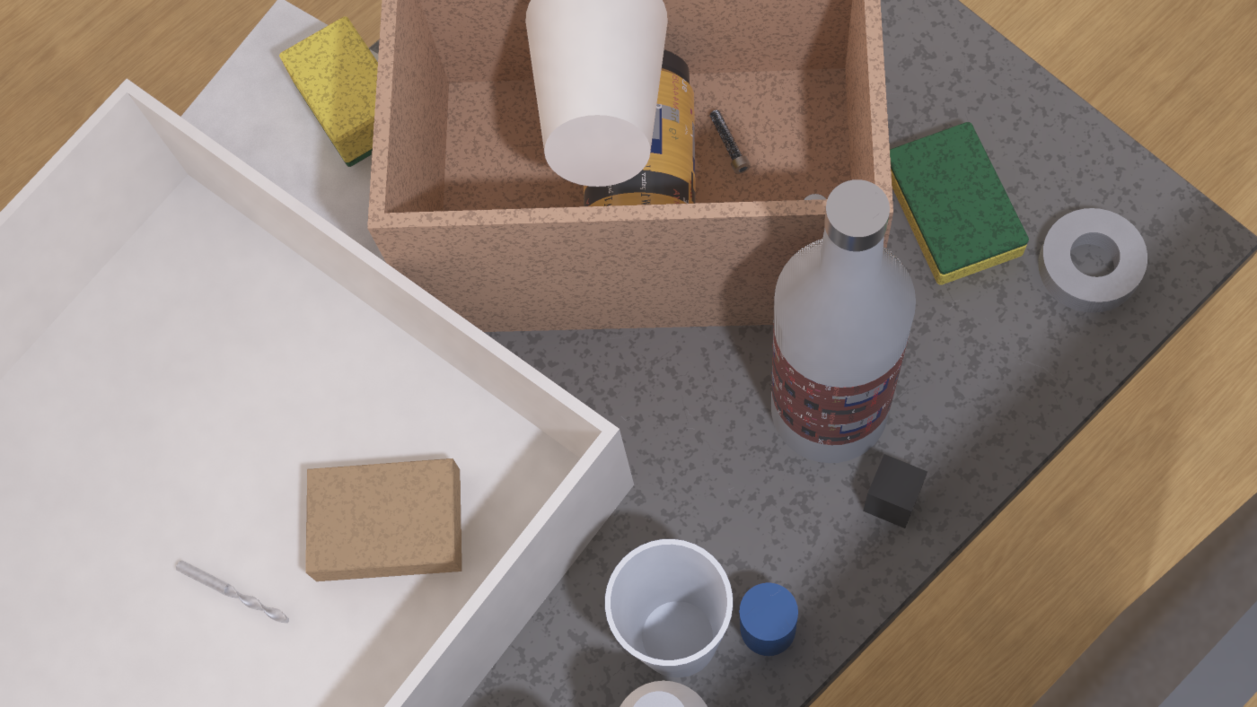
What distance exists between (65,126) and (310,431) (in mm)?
1316

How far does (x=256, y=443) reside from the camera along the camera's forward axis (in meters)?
1.05

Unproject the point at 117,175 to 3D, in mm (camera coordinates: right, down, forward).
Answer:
(-340, -119, 1058)

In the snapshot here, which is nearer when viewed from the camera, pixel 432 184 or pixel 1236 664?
pixel 1236 664

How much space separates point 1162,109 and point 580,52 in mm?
1345

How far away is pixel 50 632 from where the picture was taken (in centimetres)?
101.7

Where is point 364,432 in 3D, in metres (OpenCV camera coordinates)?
(-0.174, 0.052, 1.048)

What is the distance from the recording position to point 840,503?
39.83 inches

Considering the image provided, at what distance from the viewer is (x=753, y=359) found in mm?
1050

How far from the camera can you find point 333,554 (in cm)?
99.3

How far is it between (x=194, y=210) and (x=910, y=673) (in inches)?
42.32

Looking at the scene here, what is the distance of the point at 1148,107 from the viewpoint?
2073 mm

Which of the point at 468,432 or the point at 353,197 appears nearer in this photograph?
the point at 468,432

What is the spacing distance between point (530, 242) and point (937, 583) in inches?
42.90

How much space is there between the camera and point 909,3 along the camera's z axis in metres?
1.13

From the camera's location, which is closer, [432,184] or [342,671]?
[342,671]

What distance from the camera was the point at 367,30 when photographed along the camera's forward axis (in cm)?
220.1
